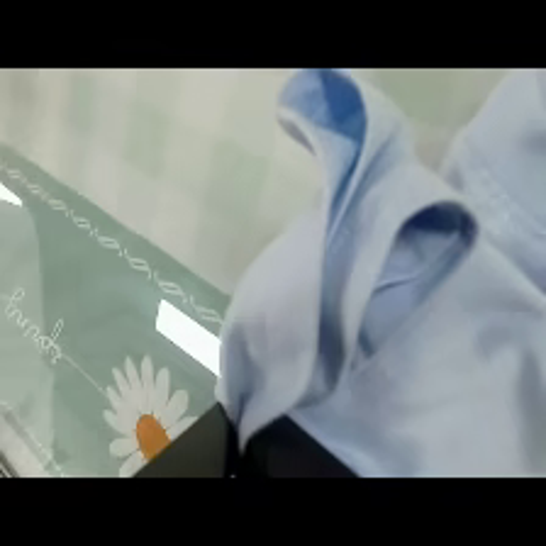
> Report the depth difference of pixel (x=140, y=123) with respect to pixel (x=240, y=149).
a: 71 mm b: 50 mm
b: 50 mm
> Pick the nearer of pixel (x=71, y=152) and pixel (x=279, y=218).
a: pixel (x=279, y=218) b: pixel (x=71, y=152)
a: pixel (x=279, y=218)
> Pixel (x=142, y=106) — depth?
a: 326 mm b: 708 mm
a: 326 mm
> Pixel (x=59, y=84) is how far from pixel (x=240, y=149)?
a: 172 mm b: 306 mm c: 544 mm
a: 172 mm
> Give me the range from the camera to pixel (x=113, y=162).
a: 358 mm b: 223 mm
a: 358 mm
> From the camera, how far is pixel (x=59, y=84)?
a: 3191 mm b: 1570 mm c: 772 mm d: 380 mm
d: 380 mm
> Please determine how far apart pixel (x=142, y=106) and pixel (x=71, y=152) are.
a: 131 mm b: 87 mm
b: 87 mm
